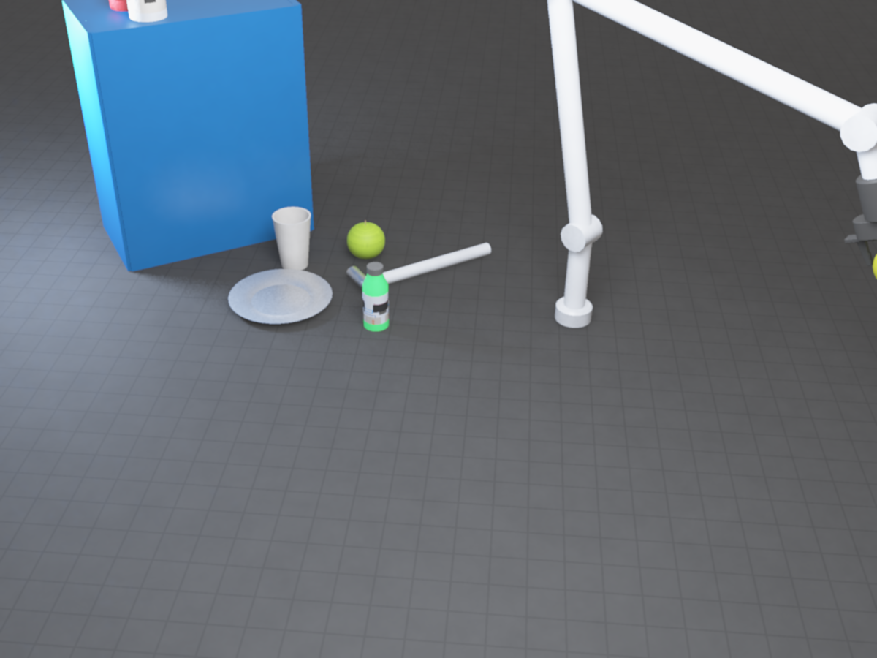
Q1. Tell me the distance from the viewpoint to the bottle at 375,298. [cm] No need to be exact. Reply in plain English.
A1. The camera's distance to the bottle at 375,298 comes out to 193cm.

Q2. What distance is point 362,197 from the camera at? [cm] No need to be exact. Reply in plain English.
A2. Looking through the camera, point 362,197 is about 243cm away.

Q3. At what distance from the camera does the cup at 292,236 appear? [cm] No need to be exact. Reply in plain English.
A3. The cup at 292,236 appears at a camera distance of 210cm.

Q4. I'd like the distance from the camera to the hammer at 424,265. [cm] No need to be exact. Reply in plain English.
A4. The depth of the hammer at 424,265 is 213cm.

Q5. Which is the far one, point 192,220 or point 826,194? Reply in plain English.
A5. Comparing point 192,220 with point 826,194, the object at greater depth is point 826,194.

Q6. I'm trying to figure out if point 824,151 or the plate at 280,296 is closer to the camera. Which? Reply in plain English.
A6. Weighing point 824,151 against the plate at 280,296 for camera distance, the nearer is the plate at 280,296.

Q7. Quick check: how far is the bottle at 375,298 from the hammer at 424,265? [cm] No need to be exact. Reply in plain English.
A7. A string stretched from the bottle at 375,298 to the hammer at 424,265 would measure 23cm.

